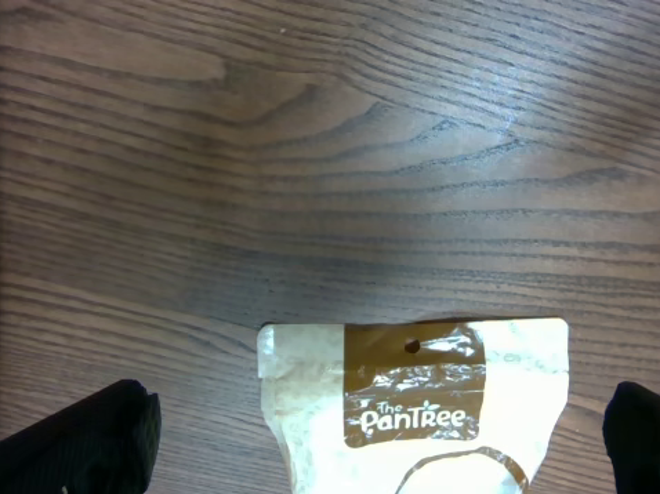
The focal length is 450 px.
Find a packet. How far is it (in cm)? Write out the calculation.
Position in the image: (412, 407)
Edges: (263, 413), (562, 406)
Apparent size = sqrt((562 - 263)^2 + (413 - 406)^2) = 299 px
Actual size: about 15.3 cm
Depth = focal length * actual size / apparent size = 450 * 15.3 / 299 = 23.0 cm
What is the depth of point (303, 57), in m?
0.190
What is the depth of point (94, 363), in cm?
23.1
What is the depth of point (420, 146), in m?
0.201
